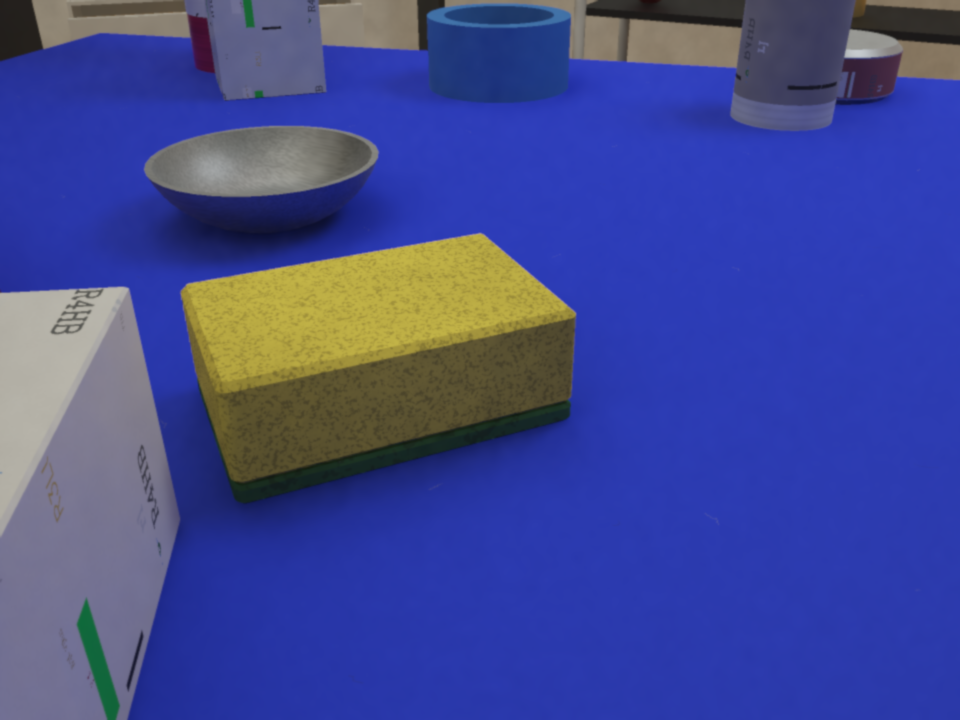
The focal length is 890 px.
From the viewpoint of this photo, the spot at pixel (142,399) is 20 centimeters away.
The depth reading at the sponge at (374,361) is 23 centimeters.
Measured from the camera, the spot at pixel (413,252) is 29 centimeters away.
